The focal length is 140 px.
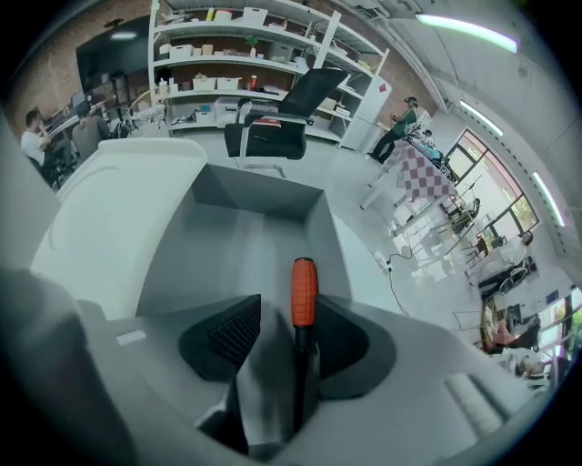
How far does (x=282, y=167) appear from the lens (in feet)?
4.742

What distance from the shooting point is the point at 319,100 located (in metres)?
0.590

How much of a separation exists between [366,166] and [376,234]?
1660mm

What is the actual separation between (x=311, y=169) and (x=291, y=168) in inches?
10.38

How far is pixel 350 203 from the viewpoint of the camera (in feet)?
4.631

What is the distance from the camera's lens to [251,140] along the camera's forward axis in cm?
75.8

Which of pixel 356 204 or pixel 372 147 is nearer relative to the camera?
pixel 356 204

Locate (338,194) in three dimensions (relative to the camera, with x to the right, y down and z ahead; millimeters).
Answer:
(527, -365, 1442)

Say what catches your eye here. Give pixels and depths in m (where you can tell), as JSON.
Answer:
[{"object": "black office chair", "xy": [273, 128], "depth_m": 0.948}, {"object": "box", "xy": [259, 196]}, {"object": "screwdriver", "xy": [305, 291]}]

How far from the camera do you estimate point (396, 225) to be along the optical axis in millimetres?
1463

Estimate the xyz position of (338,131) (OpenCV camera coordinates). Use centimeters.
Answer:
(92.2, -184.3, 225.0)

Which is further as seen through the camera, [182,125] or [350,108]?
[350,108]

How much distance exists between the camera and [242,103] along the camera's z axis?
79.3 centimetres

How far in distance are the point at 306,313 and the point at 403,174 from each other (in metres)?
1.426

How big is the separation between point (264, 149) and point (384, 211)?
5.159 ft

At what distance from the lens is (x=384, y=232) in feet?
4.276

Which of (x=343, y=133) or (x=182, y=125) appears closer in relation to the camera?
(x=182, y=125)

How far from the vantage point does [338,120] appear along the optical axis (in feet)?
7.134
